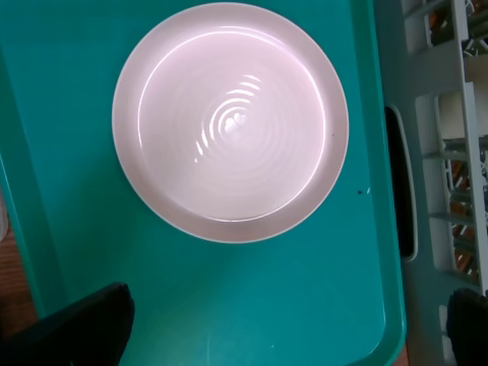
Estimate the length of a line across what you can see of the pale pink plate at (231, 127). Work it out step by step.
Physical size ≈ 18.6 cm
Opposite edges: (113, 123), (348, 123)
Size in pixels = 348 − 113 = 235 px
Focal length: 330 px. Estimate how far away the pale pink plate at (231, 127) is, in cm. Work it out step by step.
Depth = focal length × physical size / size in pixels = 330 × 18.6 / 235 = 26.1 cm
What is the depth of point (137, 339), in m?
0.27
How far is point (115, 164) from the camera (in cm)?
25.2
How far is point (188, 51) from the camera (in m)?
0.26
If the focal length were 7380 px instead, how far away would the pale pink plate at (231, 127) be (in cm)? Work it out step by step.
Depth = focal length × physical size / size in pixels = 7380 × 18.6 / 235 = 584.1 cm
